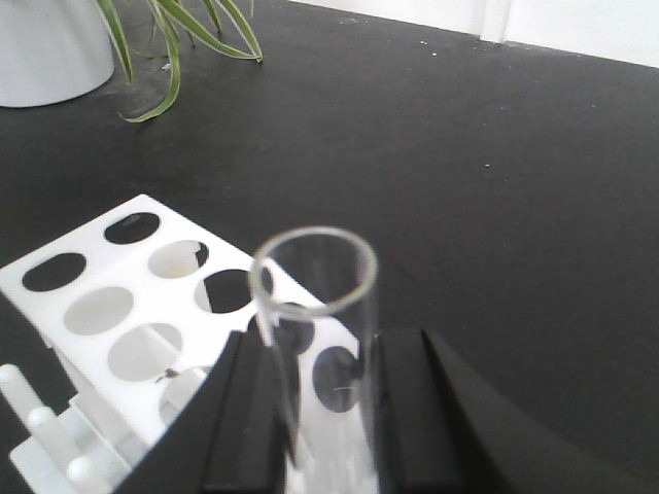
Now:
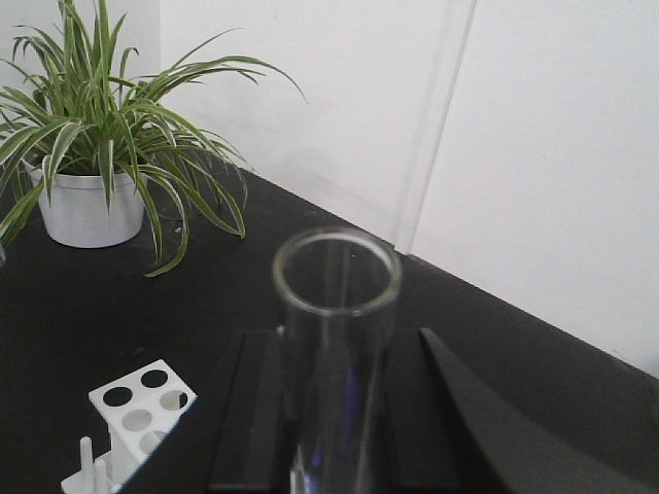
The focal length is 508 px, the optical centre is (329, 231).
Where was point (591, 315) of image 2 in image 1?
out of view
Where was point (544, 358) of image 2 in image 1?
out of view
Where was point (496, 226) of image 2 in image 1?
out of view
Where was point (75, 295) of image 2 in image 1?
[27, 164]
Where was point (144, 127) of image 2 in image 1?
out of view
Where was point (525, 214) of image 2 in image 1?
out of view
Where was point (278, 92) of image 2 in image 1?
out of view
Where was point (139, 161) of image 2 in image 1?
out of view
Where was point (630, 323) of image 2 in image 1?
out of view
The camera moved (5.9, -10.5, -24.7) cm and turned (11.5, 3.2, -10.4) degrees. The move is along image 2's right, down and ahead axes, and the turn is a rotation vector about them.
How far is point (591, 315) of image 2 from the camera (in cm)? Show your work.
Same point in image 1: out of view, so can't triangulate
Depth ≈ 75.6 cm
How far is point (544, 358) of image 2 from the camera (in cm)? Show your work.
Same point in image 1: out of view, so can't triangulate
Depth ≈ 72.2 cm
